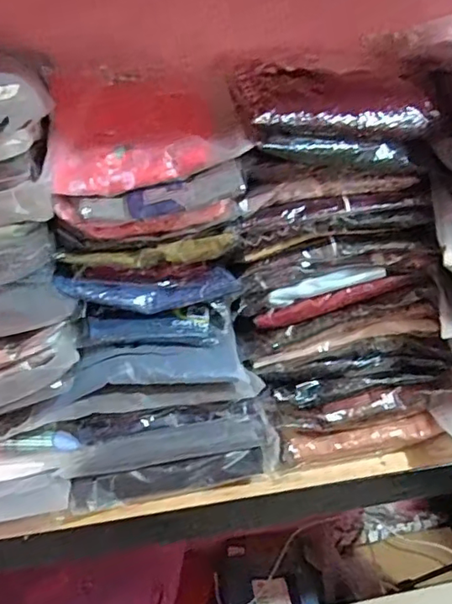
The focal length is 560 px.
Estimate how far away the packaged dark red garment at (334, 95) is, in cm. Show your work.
Edges: (231, 98), (431, 102)
True size ≈ 25.4 cm
Size in the image = √((431 − 231)² + (102 − 98)²) = 200 px
Depth = focal length × true size ÷ size in the image = 560 × 25.4 ÷ 200 = 71.1 cm
